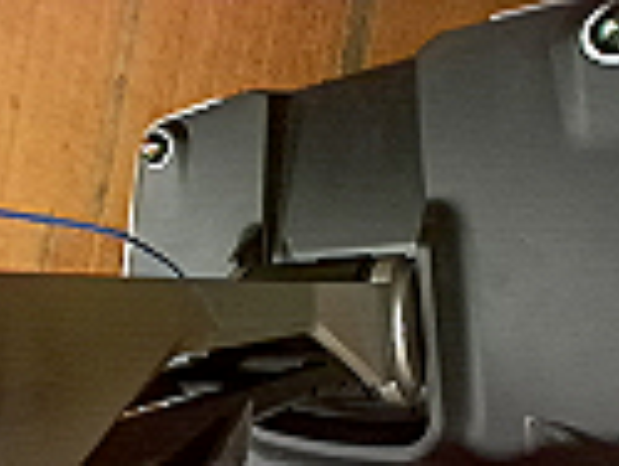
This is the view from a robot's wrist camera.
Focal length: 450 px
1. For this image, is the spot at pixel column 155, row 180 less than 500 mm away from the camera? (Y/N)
N.
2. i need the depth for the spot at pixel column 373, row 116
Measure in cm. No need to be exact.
52 cm.
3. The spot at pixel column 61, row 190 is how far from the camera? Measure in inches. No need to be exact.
46 in.
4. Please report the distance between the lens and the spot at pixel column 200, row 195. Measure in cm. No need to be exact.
57 cm.
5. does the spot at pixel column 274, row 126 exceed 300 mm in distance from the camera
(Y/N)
Y.
